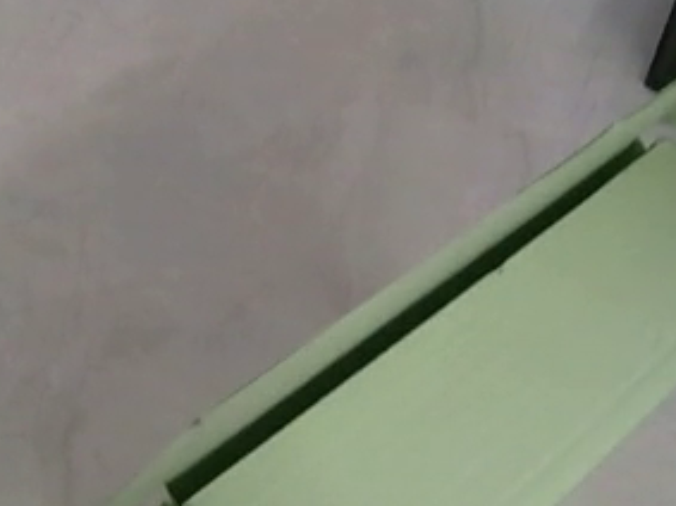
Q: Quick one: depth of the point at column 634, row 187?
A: 211 mm.
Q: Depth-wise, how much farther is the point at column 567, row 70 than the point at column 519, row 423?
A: 247 mm.
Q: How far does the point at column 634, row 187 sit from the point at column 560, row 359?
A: 50 mm.
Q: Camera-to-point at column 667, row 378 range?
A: 188 mm.
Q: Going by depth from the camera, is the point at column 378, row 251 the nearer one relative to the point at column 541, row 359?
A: No.
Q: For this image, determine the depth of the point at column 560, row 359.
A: 181 mm.
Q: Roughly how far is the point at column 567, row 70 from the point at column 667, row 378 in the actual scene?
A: 254 mm.
